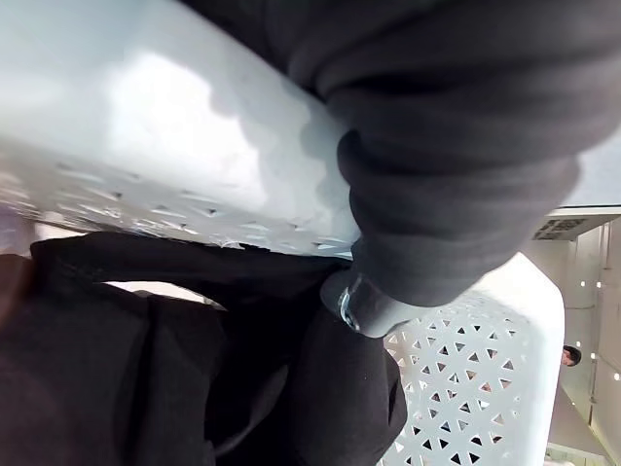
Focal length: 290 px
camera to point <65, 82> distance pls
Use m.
0.046 meters.
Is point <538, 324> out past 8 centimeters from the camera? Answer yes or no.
Yes.
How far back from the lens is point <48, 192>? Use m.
0.075 meters.
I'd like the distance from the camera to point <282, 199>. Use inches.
2.5 inches.
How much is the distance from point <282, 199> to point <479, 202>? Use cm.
3.8 centimeters.
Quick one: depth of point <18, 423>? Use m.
0.066 meters.
